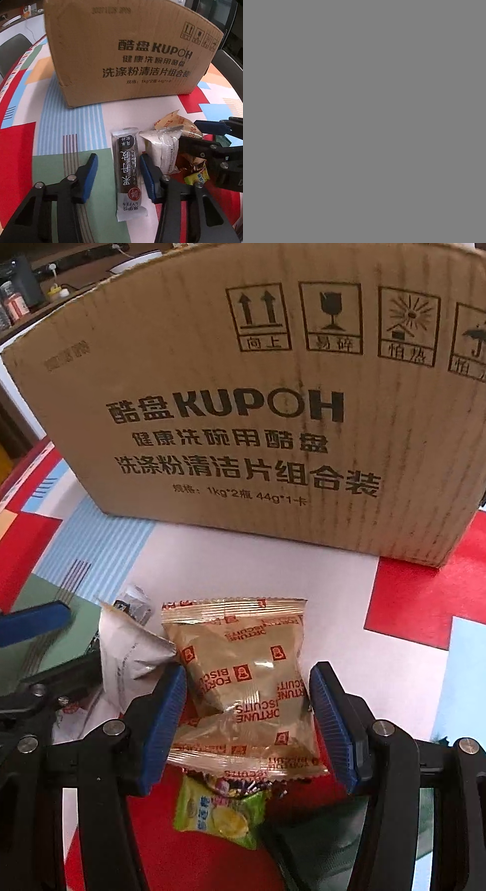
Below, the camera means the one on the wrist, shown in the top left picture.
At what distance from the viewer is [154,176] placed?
78 mm

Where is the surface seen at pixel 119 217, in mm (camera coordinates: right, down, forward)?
(-1, 101, 91)

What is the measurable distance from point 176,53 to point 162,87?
62mm

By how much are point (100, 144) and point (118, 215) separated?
0.086 metres

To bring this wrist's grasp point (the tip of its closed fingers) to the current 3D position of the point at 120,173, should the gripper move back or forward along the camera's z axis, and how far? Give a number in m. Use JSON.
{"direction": "back", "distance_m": 0.019}

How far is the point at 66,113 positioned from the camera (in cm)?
15.3

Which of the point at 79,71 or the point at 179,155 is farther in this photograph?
the point at 179,155

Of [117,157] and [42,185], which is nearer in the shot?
[42,185]

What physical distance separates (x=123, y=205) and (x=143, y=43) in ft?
0.540

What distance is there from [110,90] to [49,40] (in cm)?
9.8

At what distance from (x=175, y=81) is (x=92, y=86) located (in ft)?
0.402

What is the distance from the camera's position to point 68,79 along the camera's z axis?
0.364 feet

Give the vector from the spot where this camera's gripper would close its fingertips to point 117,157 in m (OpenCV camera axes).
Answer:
(0.000, -0.003, -0.009)

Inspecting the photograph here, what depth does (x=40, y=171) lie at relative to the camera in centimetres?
10.6

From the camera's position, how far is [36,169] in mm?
106

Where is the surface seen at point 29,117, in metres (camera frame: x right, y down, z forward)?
(-0.149, -0.008, 0.142)

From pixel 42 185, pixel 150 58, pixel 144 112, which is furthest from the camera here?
pixel 144 112

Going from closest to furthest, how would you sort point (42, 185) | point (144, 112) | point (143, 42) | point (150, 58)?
1. point (42, 185)
2. point (143, 42)
3. point (150, 58)
4. point (144, 112)

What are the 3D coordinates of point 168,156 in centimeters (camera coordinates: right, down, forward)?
(4.5, 3.2, 9.9)

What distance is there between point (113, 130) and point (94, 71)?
75 millimetres

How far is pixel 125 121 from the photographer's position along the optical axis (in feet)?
0.510

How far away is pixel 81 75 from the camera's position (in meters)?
0.112

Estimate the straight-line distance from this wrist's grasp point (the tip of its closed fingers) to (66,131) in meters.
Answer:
0.075

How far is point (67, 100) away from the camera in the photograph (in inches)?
5.39

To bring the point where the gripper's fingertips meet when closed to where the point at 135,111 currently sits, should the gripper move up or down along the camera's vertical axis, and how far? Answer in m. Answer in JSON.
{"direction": "up", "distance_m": 0.056}

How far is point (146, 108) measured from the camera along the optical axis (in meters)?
0.171

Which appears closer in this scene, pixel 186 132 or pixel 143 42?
pixel 143 42
